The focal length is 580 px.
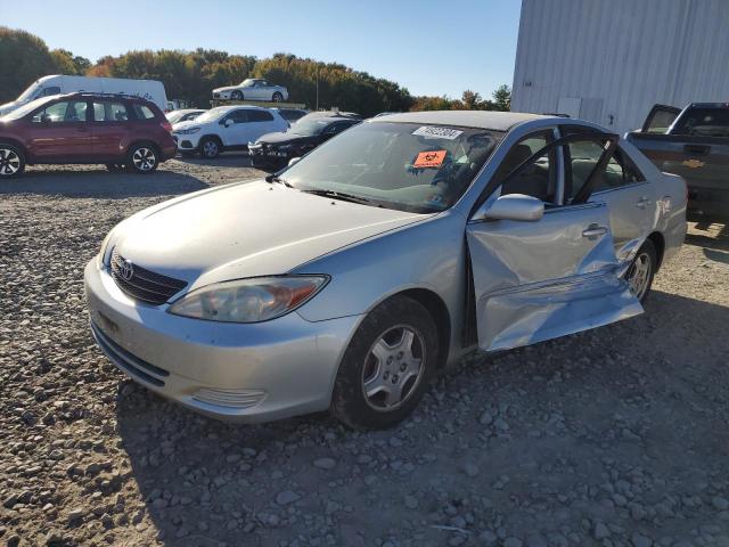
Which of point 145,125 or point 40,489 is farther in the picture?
point 145,125

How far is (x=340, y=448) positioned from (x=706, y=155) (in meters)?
6.24

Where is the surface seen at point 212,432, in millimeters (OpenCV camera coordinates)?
(-747, 780, 2828)

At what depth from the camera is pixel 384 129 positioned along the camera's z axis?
13.1 ft

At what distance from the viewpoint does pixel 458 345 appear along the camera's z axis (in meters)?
3.16

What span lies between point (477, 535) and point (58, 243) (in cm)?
550

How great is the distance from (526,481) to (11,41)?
53.8m

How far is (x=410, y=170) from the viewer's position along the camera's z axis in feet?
11.3

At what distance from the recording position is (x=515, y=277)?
3.23 m

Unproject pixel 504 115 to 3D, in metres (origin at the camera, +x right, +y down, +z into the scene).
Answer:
(0.93, -1.05, 3.85)

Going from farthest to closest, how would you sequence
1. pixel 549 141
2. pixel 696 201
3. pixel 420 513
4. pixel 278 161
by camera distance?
pixel 278 161
pixel 696 201
pixel 549 141
pixel 420 513

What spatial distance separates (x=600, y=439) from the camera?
9.62 ft

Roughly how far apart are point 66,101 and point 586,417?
39.1ft

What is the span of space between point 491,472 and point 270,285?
1315 millimetres

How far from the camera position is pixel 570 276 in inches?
142

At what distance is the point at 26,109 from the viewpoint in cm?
1133

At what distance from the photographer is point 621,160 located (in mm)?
4355

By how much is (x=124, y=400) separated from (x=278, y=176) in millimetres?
1823

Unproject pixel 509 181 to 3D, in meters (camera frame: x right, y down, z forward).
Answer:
(0.85, -0.54, 3.38)

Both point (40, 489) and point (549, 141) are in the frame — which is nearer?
point (40, 489)

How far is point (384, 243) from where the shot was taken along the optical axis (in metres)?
2.70

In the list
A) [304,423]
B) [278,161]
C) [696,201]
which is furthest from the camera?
[278,161]
